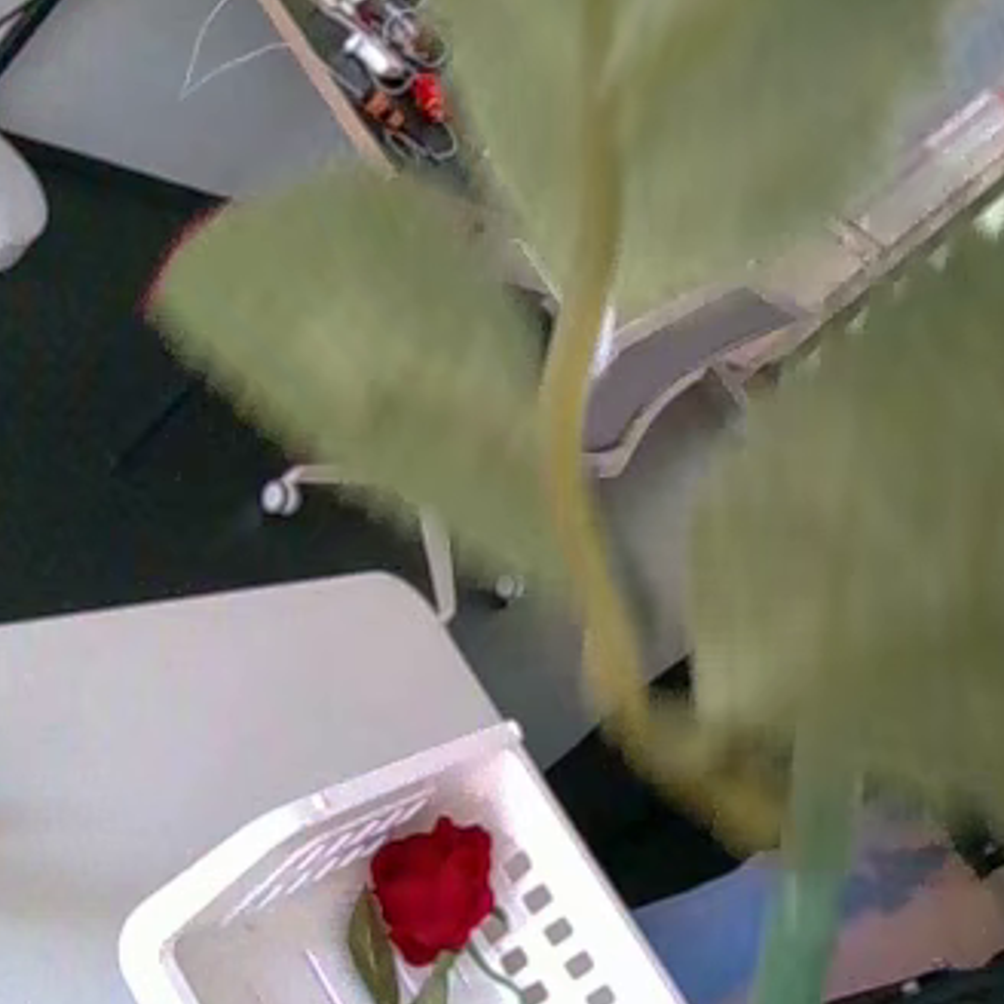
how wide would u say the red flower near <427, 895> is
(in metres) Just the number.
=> 0.067
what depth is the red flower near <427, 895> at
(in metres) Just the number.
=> 0.727
